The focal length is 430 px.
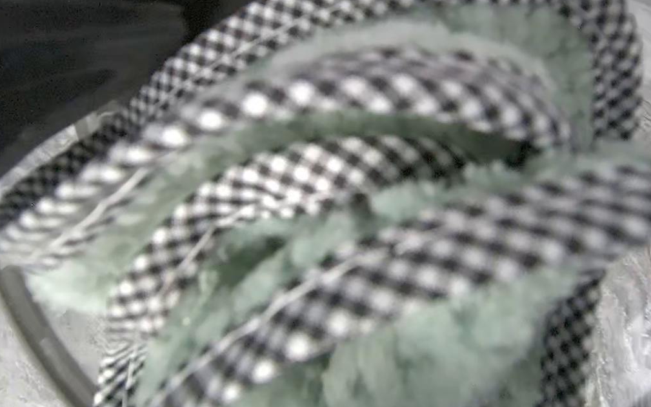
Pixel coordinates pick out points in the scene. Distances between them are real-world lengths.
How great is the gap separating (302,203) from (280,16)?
0.098ft

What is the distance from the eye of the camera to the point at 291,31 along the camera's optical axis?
0.236 feet

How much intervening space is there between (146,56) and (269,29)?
35 millimetres

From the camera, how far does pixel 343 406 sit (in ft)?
0.234

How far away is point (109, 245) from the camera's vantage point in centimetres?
8.1

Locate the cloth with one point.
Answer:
[360, 229]

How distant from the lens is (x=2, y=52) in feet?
0.225

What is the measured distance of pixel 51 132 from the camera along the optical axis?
0.313ft

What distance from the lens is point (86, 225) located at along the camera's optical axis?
3.04 inches

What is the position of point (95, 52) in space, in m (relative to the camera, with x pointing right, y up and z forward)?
(-0.043, 0.027, 0.083)

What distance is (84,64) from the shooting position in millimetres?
84

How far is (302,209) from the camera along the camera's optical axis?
7.1 cm

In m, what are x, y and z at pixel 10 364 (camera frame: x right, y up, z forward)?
(-0.262, -0.121, 0.406)
